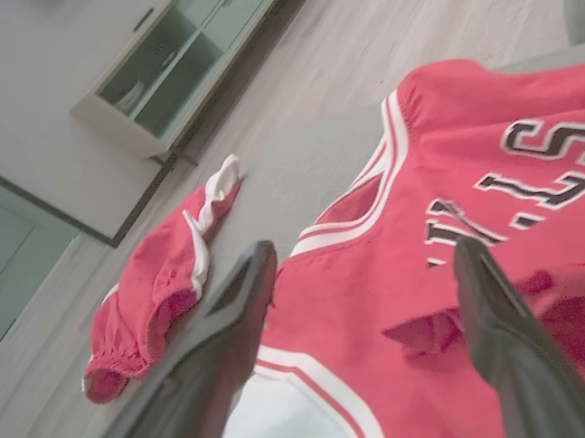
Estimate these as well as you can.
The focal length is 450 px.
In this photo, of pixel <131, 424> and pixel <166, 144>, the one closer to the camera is pixel <131, 424>.
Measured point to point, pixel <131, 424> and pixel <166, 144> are 6.9 feet apart.
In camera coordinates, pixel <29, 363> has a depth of 7.6 feet.
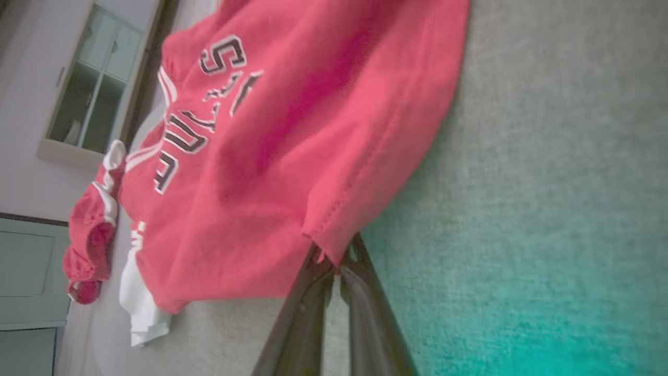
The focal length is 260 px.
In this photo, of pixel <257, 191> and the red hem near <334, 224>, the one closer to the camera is the red hem near <334, 224>.
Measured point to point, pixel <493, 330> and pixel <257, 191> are 0.3 feet apart.
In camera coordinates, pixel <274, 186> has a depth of 0.4 feet.
